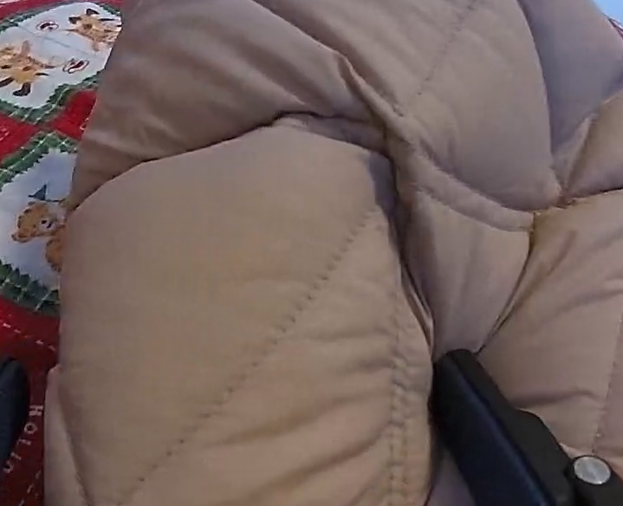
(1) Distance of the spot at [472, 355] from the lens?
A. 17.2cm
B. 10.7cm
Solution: B
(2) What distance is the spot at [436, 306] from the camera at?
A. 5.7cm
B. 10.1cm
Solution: B
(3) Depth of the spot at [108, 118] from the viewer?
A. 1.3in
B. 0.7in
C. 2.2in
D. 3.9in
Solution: D
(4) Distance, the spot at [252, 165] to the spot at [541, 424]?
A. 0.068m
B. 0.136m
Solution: A
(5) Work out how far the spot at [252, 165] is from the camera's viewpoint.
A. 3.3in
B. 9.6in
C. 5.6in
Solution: A
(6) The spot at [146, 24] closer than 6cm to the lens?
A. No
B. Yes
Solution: A
